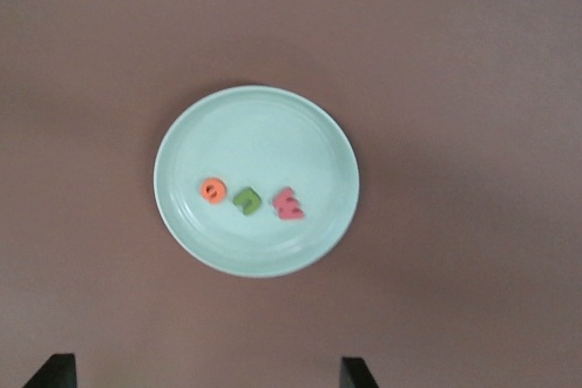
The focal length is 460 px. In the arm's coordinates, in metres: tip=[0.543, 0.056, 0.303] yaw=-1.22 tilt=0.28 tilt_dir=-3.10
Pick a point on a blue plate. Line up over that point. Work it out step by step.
Blue plate: at (261, 138)
Where the gripper would land: (254, 145)
Offset right in the image ≈ 0.006 m
Offset up in the image ≈ 0.007 m
Image right, in the arm's axes = (cos(yaw), sin(yaw)) = (cos(-1.22), sin(-1.22)) = (0.344, -0.939)
Image up, in the arm's axes = (-sin(yaw), cos(yaw)) = (0.939, 0.344)
Move = offset right · image right + offset up · image up = 0.006 · (0.344, -0.939) + 0.007 · (0.939, 0.344) = (0.009, -0.003) m
New position = tip + move = (0.543, 0.056) + (0.009, -0.003) = (0.552, 0.053) m
Length of the move = √(0.009² + (-0.003)²) = 0.009 m
Lined up before the move (within 0.02 m)? 0.009 < 0.02, so yes
